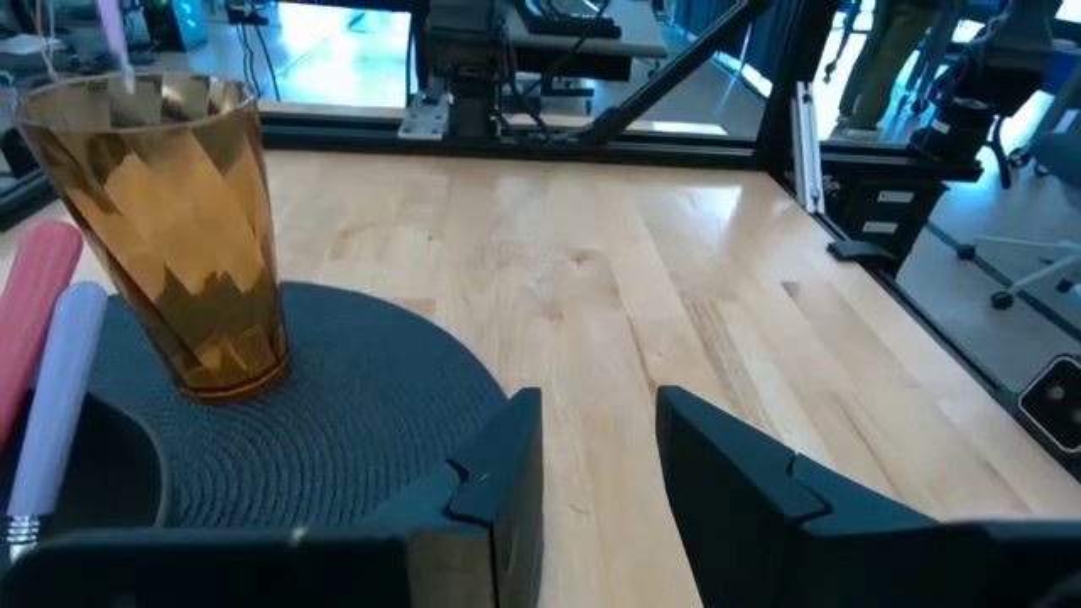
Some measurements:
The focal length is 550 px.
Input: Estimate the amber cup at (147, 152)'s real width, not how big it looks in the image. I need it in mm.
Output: 81 millimeters
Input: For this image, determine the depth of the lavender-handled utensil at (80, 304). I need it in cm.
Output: 20.5 centimeters
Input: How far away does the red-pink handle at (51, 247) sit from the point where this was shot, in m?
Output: 0.212 meters
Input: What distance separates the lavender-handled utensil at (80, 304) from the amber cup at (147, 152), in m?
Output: 0.065 meters
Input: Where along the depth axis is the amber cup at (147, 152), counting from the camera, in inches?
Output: 8.6 inches
